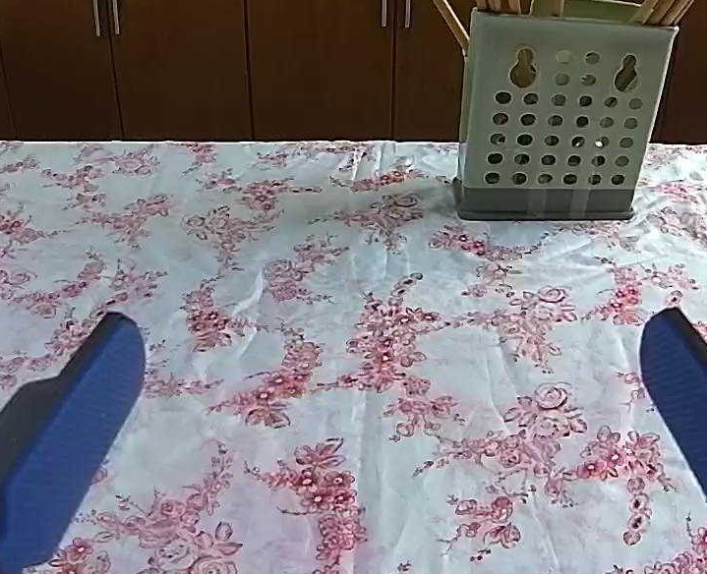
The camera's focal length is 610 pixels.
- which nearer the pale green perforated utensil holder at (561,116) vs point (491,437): Point (491,437)
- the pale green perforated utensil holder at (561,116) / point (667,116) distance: 1.440 meters
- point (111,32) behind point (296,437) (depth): 1.128 meters
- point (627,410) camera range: 0.261 meters
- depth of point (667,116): 1.515 meters
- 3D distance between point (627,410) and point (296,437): 0.151 meters
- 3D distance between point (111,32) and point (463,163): 1.345 meters
